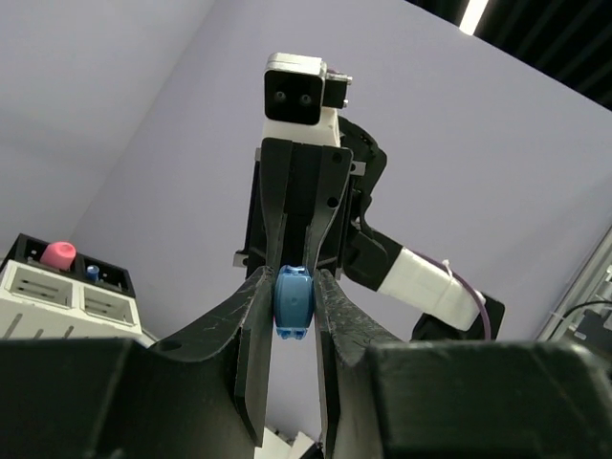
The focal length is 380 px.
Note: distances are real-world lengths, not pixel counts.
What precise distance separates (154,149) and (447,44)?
703 mm

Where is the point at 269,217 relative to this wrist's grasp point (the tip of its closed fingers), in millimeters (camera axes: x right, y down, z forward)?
(-18, -27, 74)

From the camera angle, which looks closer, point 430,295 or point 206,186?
point 430,295

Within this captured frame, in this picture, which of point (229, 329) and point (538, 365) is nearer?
point (538, 365)

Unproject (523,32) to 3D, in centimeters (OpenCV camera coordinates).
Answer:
(127.0, -119.3, 218.6)

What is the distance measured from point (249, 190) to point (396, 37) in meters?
0.47

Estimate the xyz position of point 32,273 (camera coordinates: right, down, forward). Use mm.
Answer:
(-403, 57, 538)

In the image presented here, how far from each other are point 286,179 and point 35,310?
0.43 metres

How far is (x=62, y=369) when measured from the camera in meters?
0.03

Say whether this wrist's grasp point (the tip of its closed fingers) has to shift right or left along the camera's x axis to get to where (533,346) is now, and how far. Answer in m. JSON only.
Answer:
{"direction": "right", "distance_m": 0.026}

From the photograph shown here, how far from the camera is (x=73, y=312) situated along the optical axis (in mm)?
505

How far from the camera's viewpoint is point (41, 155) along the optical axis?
731 millimetres

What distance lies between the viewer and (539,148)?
0.75m

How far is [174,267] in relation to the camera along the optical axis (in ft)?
2.87

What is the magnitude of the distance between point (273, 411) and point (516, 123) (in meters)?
0.80

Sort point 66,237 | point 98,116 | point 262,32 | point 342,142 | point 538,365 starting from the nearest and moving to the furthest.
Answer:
point 538,365, point 342,142, point 98,116, point 262,32, point 66,237

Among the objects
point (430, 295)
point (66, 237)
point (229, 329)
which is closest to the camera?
point (229, 329)

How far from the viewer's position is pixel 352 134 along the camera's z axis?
330 millimetres

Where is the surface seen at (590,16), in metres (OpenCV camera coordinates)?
(1.419, -1.098, 1.870)

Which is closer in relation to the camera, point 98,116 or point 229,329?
point 229,329

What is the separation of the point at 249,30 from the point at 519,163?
2.191 ft

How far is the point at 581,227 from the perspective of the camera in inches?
28.88

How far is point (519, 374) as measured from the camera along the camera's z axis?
3.2cm

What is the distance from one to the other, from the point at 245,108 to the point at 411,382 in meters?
0.90

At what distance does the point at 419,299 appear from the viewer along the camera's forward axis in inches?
16.88

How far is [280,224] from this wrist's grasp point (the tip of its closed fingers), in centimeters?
7.6

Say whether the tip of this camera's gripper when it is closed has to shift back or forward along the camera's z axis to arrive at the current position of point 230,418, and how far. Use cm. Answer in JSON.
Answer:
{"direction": "back", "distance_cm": 8.5}
